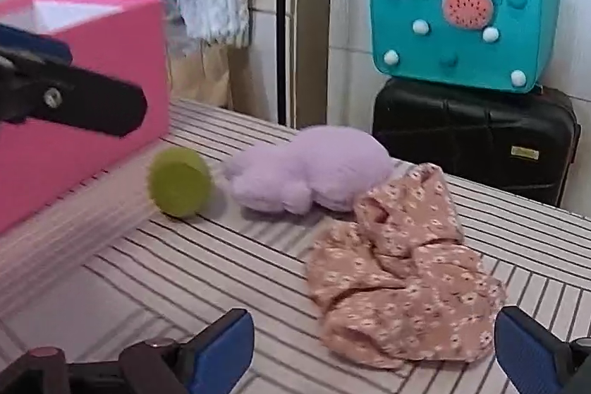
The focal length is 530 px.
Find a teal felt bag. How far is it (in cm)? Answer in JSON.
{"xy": [464, 29], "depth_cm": 83.6}
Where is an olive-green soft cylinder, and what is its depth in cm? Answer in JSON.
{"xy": [180, 182], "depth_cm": 29.6}
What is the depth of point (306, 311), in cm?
25.0
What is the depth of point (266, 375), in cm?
21.4
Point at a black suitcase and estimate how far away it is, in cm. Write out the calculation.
Pixel: (474, 142)
Opposite edges: (377, 94), (575, 154)
Size in pixels = √((575 − 377)² + (154 − 94)²) = 207 px
True size ≈ 36.2 cm
Distance = focal length × true size ÷ size in pixels = 530 × 36.2 ÷ 207 = 92.7 cm
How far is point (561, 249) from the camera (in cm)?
30.9
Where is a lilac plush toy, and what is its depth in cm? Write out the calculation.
Pixel: (309, 170)
Opposite edges: (224, 178), (397, 163)
Size in pixels = √((397 − 224)² + (178 − 163)²) = 174 px
True size ≈ 10.6 cm
Distance = focal length × true size ÷ size in pixels = 530 × 10.6 ÷ 174 = 32.3 cm
